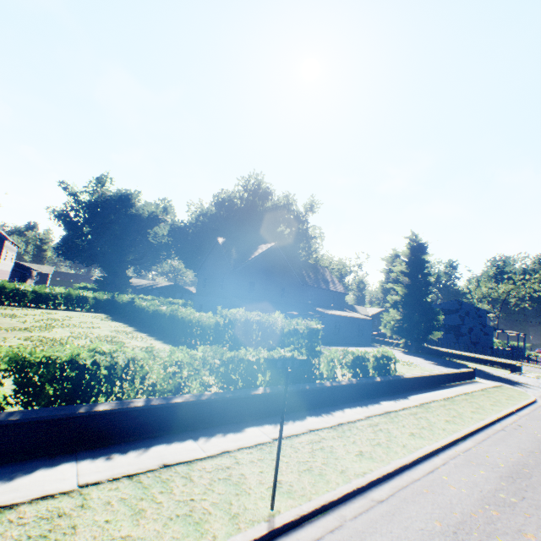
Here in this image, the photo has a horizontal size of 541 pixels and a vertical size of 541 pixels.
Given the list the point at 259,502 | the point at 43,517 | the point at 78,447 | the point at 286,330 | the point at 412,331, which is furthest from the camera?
the point at 412,331

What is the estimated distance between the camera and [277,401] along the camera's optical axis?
8508 millimetres

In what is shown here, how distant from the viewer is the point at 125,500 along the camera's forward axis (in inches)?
165

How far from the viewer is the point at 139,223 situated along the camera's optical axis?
6262cm

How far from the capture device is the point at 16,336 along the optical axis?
14320mm

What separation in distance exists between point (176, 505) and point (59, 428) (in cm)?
287

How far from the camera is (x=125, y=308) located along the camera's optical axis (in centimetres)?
2986

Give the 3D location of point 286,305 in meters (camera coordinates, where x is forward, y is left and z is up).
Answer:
(33.41, -2.04, -4.33)

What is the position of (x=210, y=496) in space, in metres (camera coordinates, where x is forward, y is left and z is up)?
(4.51, 0.99, -3.77)

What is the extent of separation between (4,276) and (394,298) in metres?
50.5

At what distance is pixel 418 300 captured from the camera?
3475 centimetres

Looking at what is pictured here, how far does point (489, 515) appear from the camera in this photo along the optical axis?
5.13 meters

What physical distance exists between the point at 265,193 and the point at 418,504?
159 feet

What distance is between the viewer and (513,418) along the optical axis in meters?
11.5

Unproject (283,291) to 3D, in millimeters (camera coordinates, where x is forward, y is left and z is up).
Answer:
(35406, -1715, -2711)

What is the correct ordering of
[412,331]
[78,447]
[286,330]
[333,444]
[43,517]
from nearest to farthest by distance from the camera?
1. [43,517]
2. [78,447]
3. [333,444]
4. [286,330]
5. [412,331]

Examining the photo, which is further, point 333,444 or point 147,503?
point 333,444

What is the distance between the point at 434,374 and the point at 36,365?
17725 mm

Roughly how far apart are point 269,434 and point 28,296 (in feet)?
110

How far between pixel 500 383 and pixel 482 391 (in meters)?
5.95

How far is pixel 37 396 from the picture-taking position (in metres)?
5.51

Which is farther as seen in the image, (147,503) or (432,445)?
(432,445)

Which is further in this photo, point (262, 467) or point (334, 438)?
point (334, 438)
